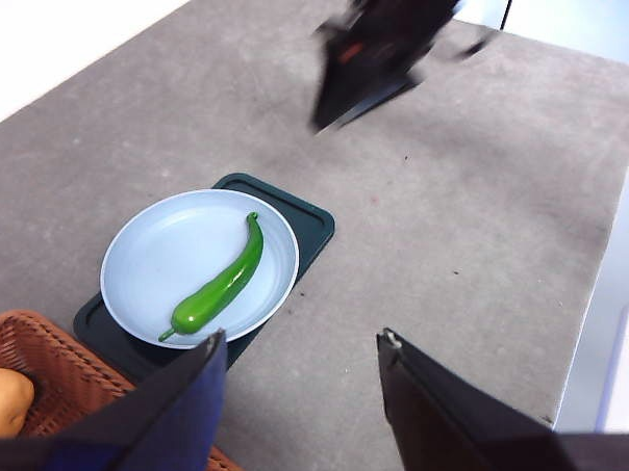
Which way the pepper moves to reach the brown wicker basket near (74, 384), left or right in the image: left.
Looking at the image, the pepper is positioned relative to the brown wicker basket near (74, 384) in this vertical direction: up.
